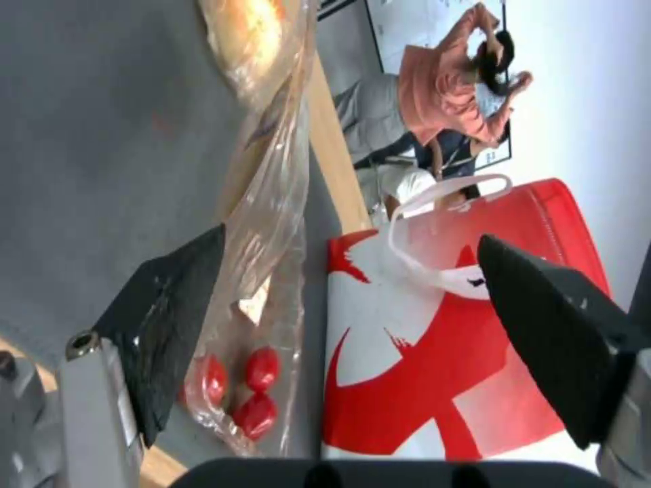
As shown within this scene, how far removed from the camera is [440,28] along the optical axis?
259.1 cm

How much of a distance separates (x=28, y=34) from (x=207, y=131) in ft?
0.401

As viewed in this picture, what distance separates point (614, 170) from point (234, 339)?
3.519m

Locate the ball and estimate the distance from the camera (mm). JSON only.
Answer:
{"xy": [247, 31], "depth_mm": 277}

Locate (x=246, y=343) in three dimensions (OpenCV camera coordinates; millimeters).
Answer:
(-56, 54, 239)

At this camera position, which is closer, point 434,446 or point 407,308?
point 434,446

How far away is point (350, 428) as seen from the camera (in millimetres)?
321

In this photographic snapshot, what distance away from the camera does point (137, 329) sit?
76 millimetres

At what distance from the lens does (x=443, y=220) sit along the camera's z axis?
1.149 ft

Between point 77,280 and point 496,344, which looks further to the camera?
point 496,344

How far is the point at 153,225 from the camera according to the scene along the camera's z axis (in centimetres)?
19.2

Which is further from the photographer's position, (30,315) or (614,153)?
(614,153)

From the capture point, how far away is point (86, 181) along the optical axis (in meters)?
0.158

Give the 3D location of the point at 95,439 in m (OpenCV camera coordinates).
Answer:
(-0.042, 0.027, 0.060)

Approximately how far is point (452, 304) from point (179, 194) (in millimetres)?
242

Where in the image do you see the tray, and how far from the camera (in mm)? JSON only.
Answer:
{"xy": [149, 135], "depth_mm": 202}

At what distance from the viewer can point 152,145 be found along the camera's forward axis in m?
0.202

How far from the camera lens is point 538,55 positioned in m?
2.499

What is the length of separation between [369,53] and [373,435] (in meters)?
2.842
